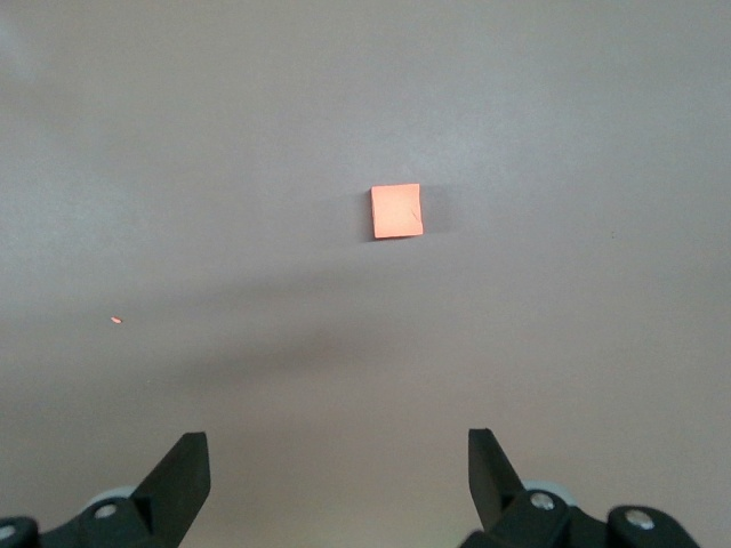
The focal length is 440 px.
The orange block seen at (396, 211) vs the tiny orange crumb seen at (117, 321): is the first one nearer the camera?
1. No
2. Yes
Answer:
2.
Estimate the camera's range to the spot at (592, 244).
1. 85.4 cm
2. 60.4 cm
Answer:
2.
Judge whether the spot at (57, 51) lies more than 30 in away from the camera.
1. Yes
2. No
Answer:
2.
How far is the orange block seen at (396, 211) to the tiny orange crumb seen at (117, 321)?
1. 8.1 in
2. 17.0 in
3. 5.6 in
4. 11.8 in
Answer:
2.
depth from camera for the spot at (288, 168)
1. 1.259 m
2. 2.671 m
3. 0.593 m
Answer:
3.
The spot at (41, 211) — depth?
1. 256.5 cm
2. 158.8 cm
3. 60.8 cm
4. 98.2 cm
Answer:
3.
